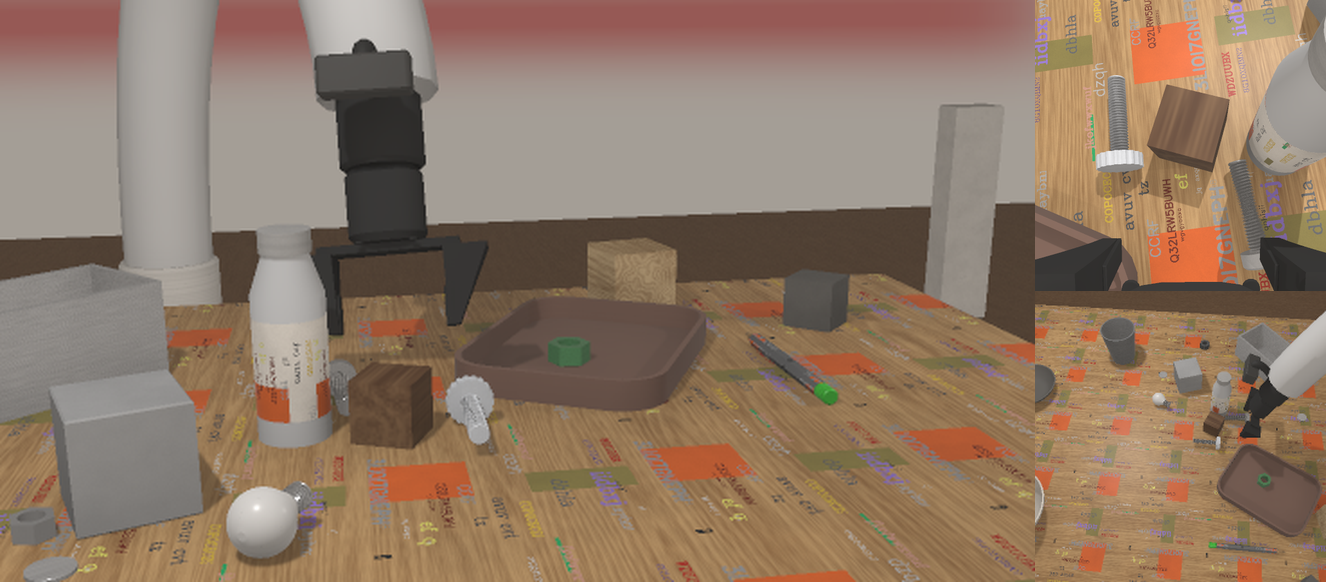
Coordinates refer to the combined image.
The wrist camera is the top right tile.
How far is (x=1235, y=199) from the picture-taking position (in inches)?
7.23

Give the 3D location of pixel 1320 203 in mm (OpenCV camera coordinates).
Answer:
(89, 37, 177)

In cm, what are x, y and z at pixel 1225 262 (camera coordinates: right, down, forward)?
(2.8, 7.2, 17.6)

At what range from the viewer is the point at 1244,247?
17.7cm

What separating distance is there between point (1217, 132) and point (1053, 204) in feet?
0.40

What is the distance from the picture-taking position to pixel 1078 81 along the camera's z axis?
0.22m

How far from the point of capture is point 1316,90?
0.09m

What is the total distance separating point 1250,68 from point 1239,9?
49 mm

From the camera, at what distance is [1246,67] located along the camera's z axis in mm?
204

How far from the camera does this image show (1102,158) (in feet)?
0.56

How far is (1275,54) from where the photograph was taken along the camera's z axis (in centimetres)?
20.4

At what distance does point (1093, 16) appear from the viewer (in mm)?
228

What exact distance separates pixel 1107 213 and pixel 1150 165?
1.64 inches

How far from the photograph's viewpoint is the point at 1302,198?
0.588 feet

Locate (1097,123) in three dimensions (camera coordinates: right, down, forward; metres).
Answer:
(-0.058, -0.015, 0.206)
